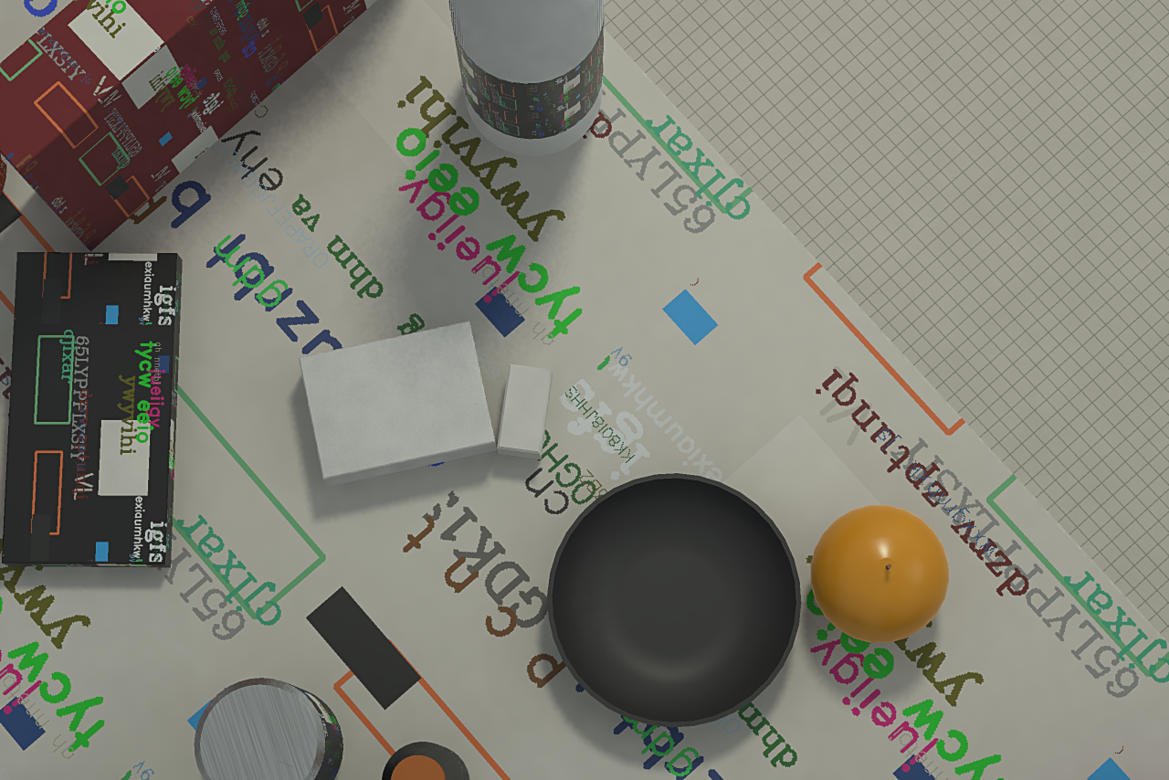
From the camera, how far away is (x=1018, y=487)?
1466mm

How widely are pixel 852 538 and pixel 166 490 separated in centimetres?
41.7

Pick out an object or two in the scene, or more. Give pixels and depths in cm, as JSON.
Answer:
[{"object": "box", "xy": [92, 410], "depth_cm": 145.3}, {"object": "block", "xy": [524, 411], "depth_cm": 144.9}]

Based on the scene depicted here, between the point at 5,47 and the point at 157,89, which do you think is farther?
the point at 5,47

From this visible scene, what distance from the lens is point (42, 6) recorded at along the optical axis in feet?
4.99

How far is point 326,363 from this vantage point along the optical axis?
4.736 feet

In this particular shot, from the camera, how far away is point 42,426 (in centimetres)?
145.2

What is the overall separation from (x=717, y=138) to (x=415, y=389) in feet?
3.00

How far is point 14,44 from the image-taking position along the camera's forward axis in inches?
59.66

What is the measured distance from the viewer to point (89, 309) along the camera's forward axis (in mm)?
1464

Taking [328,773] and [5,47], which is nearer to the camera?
[328,773]

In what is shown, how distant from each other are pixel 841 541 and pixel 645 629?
0.14 meters

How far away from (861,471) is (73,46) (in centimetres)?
53.9

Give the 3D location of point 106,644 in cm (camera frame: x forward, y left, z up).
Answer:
(145.0, 29.3, -15.6)

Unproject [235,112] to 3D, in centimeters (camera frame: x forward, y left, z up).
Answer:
(148.7, 22.0, 17.4)

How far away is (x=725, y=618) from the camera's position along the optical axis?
144.8 centimetres

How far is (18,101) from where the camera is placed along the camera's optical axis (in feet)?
4.29

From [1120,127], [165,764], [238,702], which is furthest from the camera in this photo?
[1120,127]
